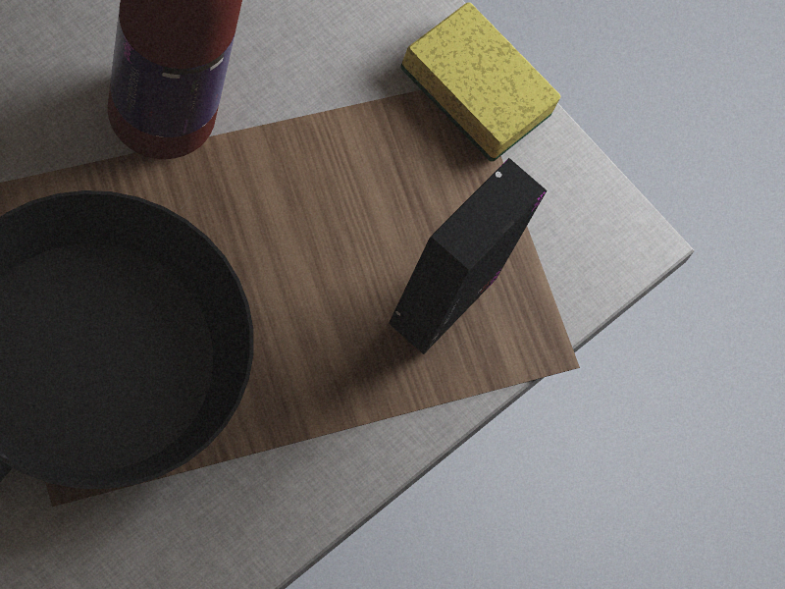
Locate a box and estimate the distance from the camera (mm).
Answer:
(466,255), 1566 mm

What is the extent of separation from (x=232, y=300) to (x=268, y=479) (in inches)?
5.51

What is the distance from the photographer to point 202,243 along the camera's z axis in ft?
5.505

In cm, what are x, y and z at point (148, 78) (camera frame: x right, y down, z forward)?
(-18.2, -16.2, 162.4)

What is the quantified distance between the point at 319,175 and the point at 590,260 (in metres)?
0.232

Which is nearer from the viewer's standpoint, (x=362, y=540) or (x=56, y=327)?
(x=56, y=327)

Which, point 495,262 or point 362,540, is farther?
point 362,540

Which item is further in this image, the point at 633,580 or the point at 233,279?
the point at 633,580

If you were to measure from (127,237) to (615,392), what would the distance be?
35.34 inches

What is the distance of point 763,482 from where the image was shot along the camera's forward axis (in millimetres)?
2444

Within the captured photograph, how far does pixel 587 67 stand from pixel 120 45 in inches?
42.38

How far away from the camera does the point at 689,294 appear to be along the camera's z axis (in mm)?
2516

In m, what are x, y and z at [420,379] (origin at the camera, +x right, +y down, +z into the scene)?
(0.022, 0.067, 1.711)

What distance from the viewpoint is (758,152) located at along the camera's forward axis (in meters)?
2.604

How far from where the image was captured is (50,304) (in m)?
1.676

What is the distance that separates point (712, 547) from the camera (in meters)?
2.403

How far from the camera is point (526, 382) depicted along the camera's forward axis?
68.02 inches

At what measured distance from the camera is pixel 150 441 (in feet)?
5.411
